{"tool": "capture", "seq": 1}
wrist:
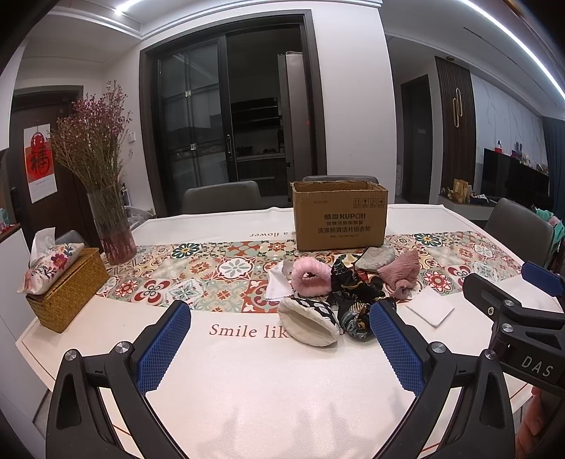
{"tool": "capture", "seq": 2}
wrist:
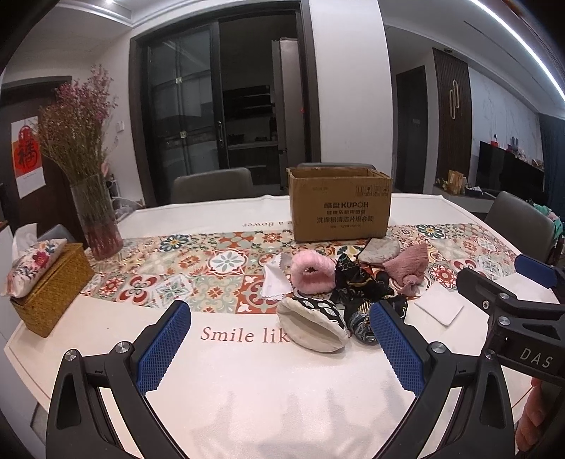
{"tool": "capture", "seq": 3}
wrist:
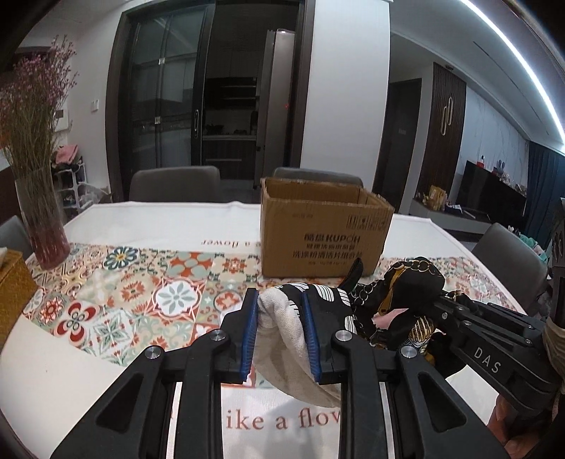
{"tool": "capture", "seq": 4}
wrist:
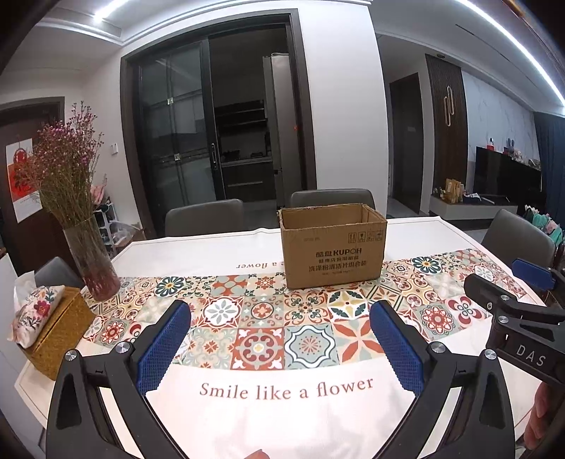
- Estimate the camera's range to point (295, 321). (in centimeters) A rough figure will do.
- 41 centimeters
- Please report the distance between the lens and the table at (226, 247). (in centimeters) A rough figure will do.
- 73 centimeters
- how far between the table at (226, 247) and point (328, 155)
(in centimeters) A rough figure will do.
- 111 centimeters
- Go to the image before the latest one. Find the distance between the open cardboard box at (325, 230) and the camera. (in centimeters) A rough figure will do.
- 35 centimeters
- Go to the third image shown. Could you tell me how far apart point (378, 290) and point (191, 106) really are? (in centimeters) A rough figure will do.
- 167 centimeters
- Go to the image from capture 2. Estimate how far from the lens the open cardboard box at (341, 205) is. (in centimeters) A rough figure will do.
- 46 centimeters
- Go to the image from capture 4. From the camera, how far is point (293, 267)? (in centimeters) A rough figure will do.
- 47 centimeters
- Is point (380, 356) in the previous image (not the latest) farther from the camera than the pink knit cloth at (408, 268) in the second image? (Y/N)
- N
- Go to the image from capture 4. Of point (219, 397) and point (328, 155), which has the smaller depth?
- point (219, 397)
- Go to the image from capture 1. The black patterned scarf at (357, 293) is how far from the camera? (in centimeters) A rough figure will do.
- 33 centimeters
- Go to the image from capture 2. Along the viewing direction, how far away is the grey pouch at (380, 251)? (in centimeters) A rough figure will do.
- 42 centimeters
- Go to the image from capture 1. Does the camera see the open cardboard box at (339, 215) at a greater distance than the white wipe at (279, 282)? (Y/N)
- Y
